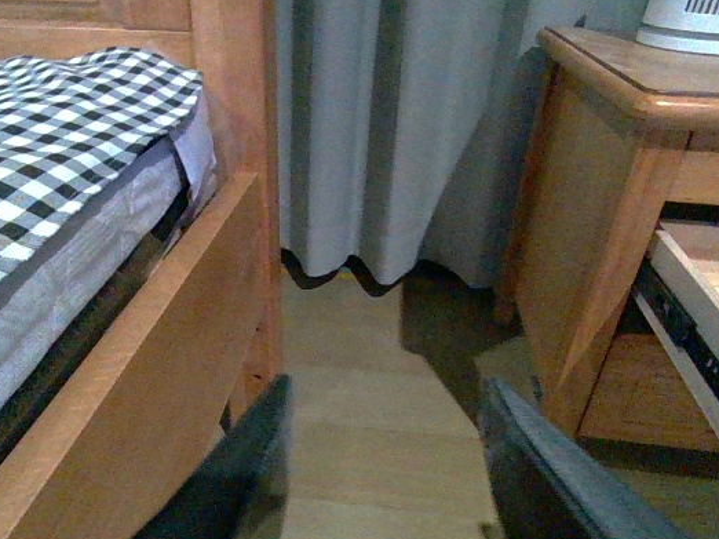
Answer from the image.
the checked black-and-white sheet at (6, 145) sideways distance from gripper ... left by 18 cm
